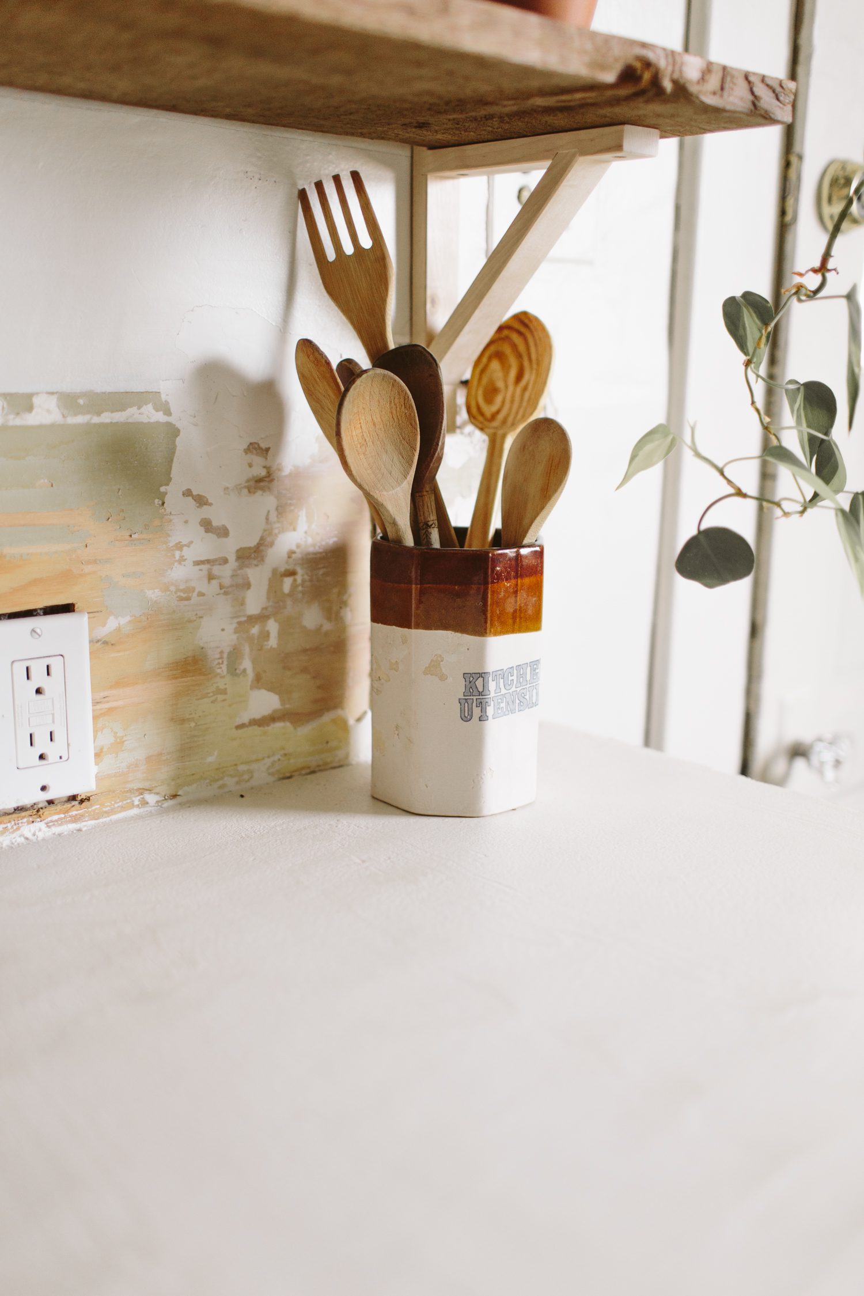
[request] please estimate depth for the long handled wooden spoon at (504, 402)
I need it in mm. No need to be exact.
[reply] 1074
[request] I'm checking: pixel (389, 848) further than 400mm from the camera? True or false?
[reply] true
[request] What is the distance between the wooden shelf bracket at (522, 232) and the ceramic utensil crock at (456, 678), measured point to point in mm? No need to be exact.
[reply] 260
